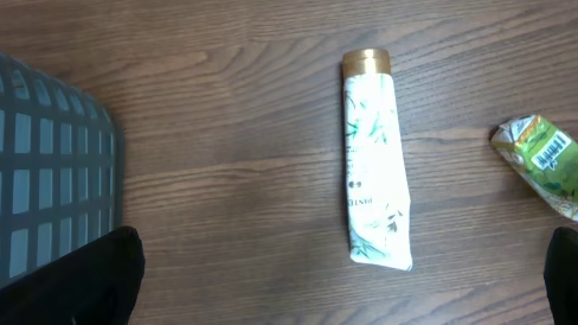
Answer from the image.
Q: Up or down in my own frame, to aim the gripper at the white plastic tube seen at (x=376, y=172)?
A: down
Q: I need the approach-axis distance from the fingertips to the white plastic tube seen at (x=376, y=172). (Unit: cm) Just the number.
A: 22.5
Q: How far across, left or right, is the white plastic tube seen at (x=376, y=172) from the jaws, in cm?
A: right: 3.6
